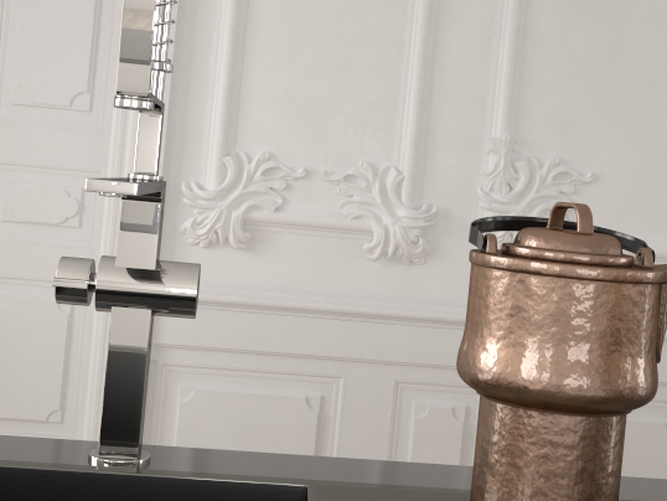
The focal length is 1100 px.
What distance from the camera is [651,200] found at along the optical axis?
3.50 meters

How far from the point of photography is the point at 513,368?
0.89 metres

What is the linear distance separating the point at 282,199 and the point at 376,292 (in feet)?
1.36

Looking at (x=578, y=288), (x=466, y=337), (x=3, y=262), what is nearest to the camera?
(x=578, y=288)

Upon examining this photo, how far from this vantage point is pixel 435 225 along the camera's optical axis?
3.45 meters

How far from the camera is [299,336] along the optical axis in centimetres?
342

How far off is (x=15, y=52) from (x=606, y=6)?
6.70ft

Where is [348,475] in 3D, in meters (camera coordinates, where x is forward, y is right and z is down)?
(1.06, 0.02, 0.22)

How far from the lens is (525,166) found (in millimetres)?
3427

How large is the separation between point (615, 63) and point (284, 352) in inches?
54.9

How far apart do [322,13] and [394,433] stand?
1.34 m

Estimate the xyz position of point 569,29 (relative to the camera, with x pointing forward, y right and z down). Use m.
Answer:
(3.44, 0.75, -0.71)

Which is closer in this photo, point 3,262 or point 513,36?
point 513,36

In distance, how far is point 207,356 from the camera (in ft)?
11.2

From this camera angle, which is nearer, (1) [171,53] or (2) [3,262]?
(1) [171,53]

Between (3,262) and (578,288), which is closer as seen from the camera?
(578,288)

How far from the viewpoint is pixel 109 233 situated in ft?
11.1

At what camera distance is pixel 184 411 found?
341 cm

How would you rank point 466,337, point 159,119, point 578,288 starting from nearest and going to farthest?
point 578,288 < point 466,337 < point 159,119

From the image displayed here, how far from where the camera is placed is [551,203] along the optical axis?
3449 mm

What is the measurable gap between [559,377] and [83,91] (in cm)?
325

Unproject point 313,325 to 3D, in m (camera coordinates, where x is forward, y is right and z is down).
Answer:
(3.42, -0.06, 0.23)

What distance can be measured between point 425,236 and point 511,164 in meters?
0.36
